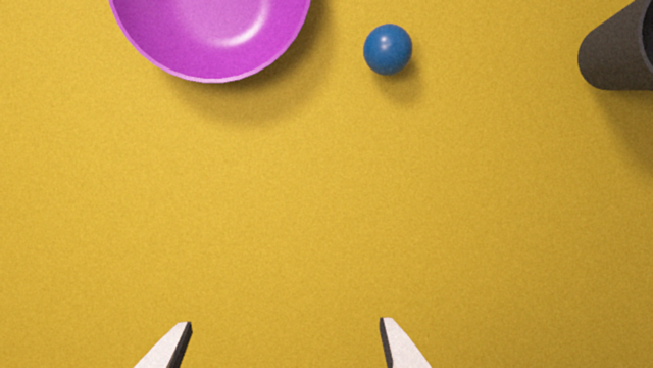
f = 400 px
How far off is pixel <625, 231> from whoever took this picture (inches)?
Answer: roughly 15.2 inches
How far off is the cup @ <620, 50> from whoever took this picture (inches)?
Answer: roughly 12.1 inches
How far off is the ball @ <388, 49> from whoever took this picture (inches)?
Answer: roughly 12.8 inches
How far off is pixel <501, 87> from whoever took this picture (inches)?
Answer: roughly 14.6 inches
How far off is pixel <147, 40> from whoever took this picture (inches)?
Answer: roughly 13.1 inches
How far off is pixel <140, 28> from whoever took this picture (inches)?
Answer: roughly 13.1 inches
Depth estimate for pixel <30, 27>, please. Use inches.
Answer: roughly 14.0 inches
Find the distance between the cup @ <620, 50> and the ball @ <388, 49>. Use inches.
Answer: roughly 7.0 inches
